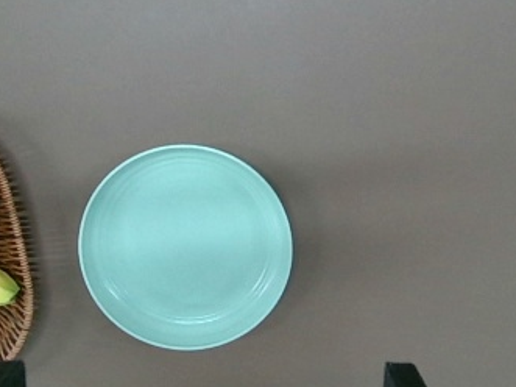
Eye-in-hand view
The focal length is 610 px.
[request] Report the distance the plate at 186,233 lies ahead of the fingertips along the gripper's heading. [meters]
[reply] 0.412
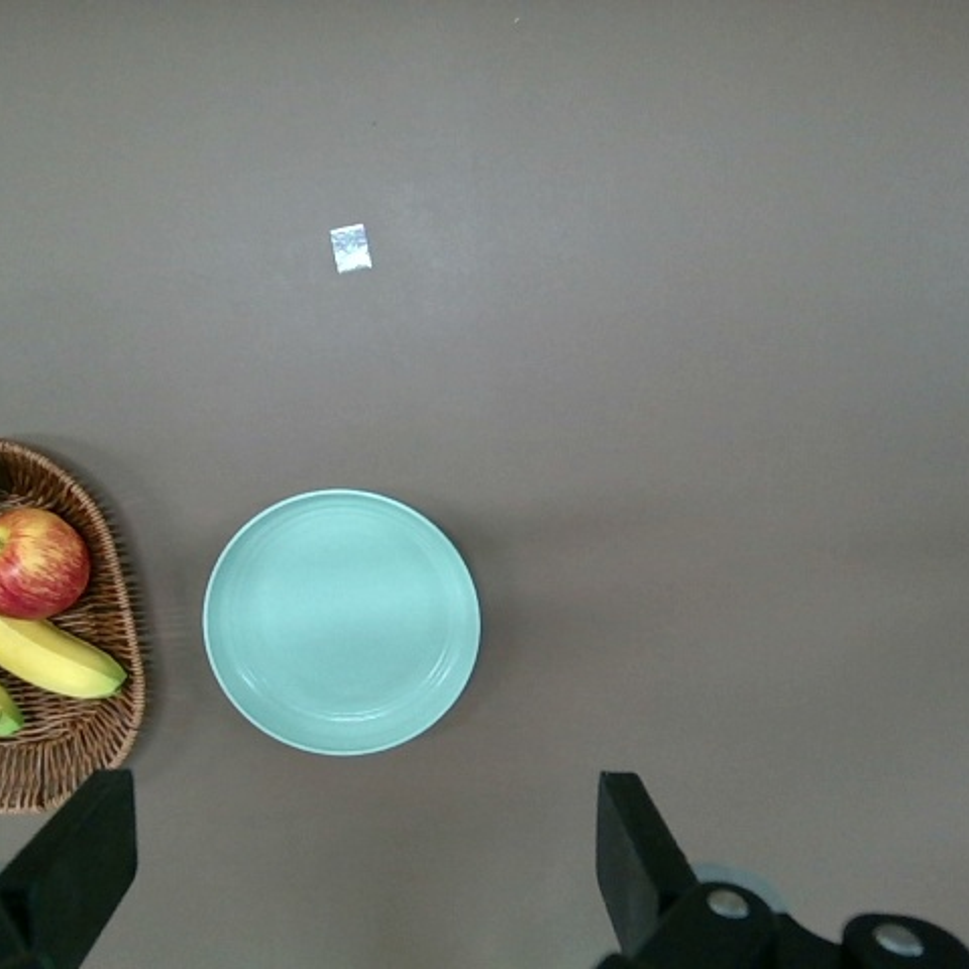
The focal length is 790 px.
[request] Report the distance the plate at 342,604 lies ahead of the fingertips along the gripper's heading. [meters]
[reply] 0.412
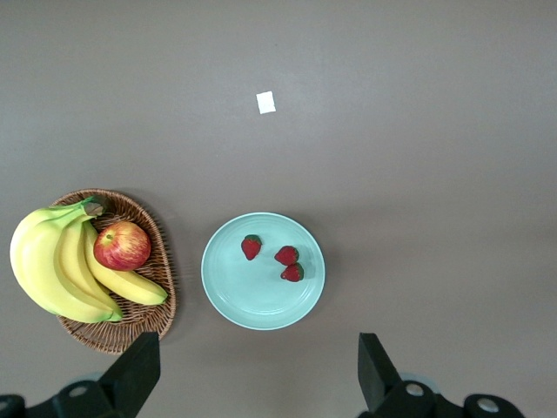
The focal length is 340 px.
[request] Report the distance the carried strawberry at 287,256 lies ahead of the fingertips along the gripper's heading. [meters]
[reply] 0.360
